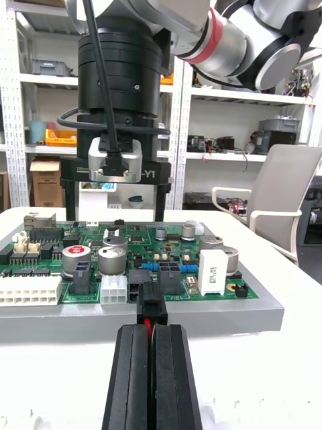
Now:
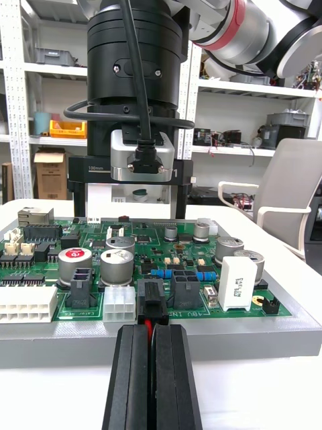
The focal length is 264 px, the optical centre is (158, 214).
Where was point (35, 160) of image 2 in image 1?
[31, 168]
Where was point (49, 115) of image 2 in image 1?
[45, 124]
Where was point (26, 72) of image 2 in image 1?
[22, 83]
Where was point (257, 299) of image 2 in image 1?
[232, 287]
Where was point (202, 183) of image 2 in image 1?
[198, 188]
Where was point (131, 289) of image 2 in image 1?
[124, 278]
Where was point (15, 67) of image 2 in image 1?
[10, 78]
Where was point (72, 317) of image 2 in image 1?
[75, 301]
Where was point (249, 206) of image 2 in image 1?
[244, 211]
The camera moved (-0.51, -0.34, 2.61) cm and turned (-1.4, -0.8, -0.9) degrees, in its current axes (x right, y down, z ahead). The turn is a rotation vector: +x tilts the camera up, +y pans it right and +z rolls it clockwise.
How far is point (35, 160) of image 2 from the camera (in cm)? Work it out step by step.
Match in image 1: (31, 168)
Lens distortion: small
Without the rotation = (31, 168) rotated by (1.4, 0.8, 0.9) degrees = (36, 160)
Parallax in x = 36 - 35 = 1 px, too small to triangulate
Depth ~ 221.7 cm
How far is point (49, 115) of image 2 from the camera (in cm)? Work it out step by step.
Match in image 1: (45, 124)
Lens distortion: small
Without the rotation = (45, 124) rotated by (1.4, 0.8, 0.9) degrees = (50, 116)
Parallax in x = 50 - 49 = 1 px, too small to triangulate
Depth ~ 226.7 cm
